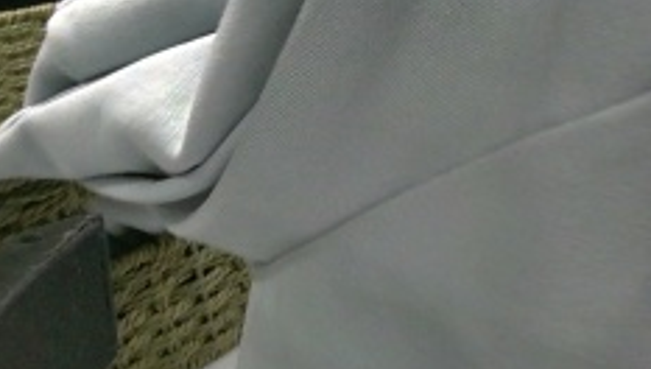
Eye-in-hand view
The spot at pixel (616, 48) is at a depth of 8.7 centimeters.
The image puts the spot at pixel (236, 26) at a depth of 13.3 centimeters.
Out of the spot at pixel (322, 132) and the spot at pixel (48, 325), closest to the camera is the spot at pixel (48, 325).
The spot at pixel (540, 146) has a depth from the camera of 9.6 centimeters.
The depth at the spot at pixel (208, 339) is 27.5 centimeters.
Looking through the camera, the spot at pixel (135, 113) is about 15.1 centimeters away.
